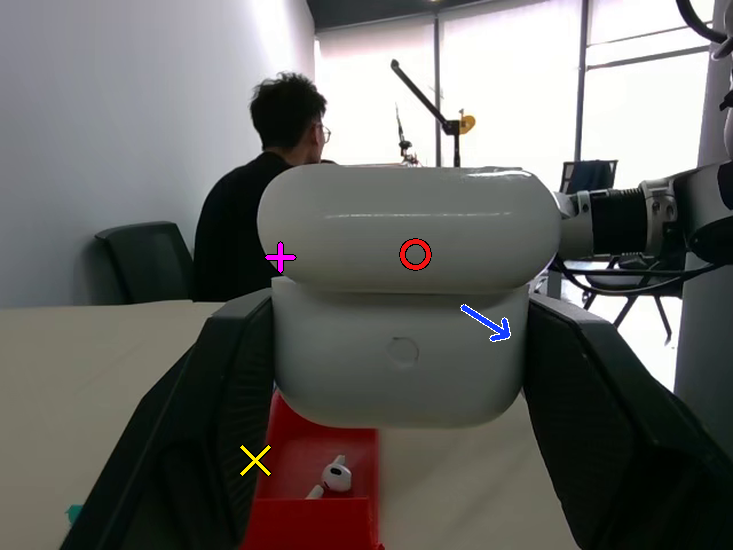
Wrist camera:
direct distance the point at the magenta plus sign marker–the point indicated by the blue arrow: 0.045 m
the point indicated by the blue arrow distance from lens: 0.085 m
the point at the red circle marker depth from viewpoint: 0.078 m
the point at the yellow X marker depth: 0.077 m
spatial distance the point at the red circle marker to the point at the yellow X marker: 0.045 m
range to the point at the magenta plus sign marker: 0.082 m
